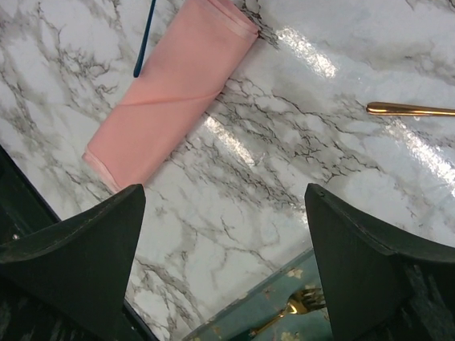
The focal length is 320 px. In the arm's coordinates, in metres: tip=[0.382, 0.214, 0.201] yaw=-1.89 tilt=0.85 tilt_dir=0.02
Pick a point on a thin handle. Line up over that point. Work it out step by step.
Thin handle: pixel (375, 107)
Where the gripper would land: (295, 155)
Error right in the image: about 0.074 m
Error up in the image: about 0.046 m
Image right, in the arm's axes = (cos(yaw), sin(yaw)) = (cos(-1.89), sin(-1.89)) = (-0.314, -0.949)
Image up, in the arm's axes = (-sin(yaw), cos(yaw)) = (0.949, -0.314)
Move = error right * image right + error up * image up = 0.074 * (-0.314, -0.949) + 0.046 * (0.949, -0.314) = (0.020, -0.085) m
New position = tip + move = (0.382, 0.214) + (0.020, -0.085) = (0.402, 0.129) m
Length of the move = sqrt(0.020^2 + (-0.085)^2) = 0.087 m
Already lined up (within 0.02 m)? 0.087 >= 0.02, so no
